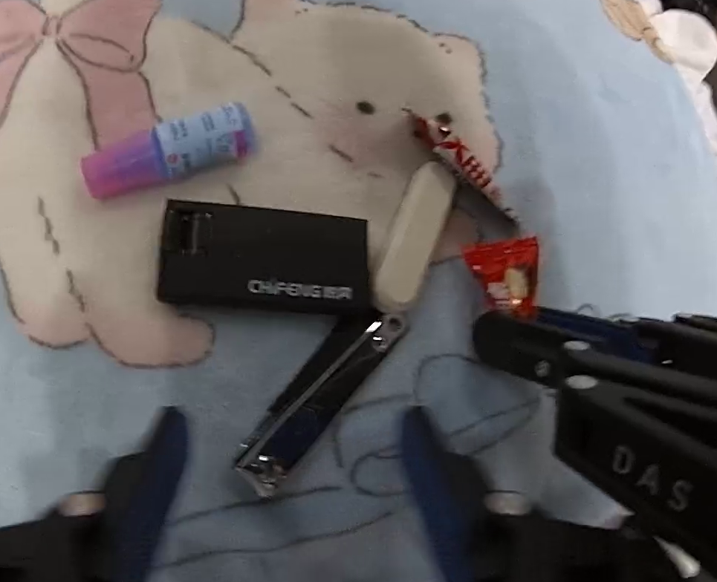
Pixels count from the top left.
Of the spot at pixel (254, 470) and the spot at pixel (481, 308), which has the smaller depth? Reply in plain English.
The spot at pixel (254, 470) and the spot at pixel (481, 308) differ in depth, and the closer of them is the spot at pixel (254, 470).

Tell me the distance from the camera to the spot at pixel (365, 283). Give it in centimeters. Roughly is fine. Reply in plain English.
The distance from the camera to the spot at pixel (365, 283) is 15 cm.

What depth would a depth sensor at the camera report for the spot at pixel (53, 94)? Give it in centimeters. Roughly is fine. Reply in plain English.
The camera is separated from the spot at pixel (53, 94) by 13 cm.

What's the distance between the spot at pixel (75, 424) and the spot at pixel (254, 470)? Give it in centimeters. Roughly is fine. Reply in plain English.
The distance from the spot at pixel (75, 424) to the spot at pixel (254, 470) is 6 cm.

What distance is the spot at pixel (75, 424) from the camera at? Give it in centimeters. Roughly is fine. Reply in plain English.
The spot at pixel (75, 424) lies at roughly 12 cm from the camera.

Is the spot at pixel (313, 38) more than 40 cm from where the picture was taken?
no

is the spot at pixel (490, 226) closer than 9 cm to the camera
no

